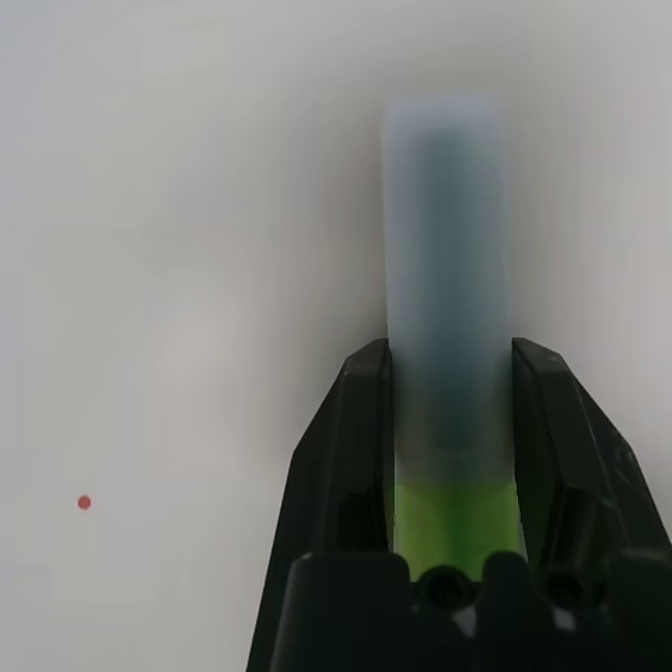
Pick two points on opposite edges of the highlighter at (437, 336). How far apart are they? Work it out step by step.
Actual size ≈ 2.5 cm
Endpoints: (388, 338), (510, 334)
Size in the image = √((510 - 388)² + (338 - 334)²) = 122 px
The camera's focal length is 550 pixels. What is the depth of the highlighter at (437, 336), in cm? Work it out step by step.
Distance from the camera = focal length · actual size / size in the image = 550 · 2.5 / 122 = 11.3 cm
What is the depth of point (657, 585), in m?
0.059
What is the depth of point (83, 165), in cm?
15.8
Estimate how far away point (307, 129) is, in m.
0.146
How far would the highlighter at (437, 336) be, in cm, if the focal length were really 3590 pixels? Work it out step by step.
Distance from the camera = focal length · actual size / size in the image = 3590 · 2.5 / 122 = 73.6 cm
